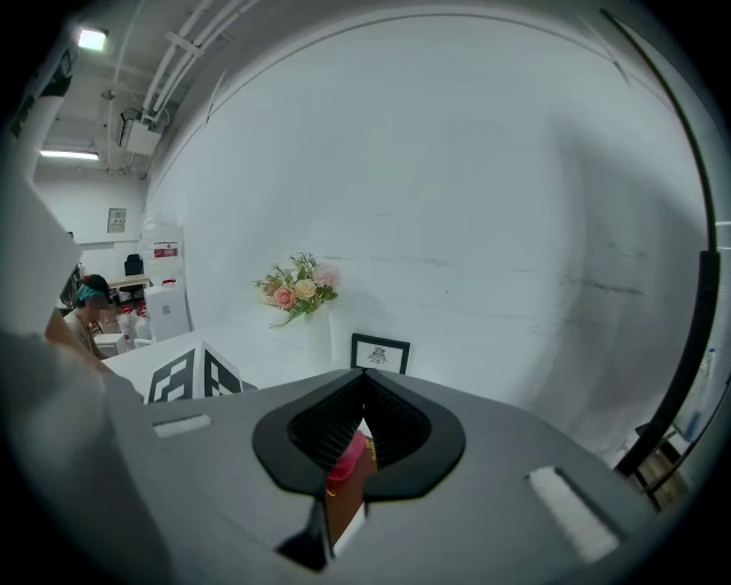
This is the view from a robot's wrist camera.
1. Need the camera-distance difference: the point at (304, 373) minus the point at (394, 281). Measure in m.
0.123
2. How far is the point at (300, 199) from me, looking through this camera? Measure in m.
0.460
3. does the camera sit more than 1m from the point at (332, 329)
No.
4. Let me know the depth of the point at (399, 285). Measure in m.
0.400
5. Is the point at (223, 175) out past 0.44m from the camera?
Yes.
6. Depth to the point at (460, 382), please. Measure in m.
0.375
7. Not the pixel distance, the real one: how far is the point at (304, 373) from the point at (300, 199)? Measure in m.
0.551
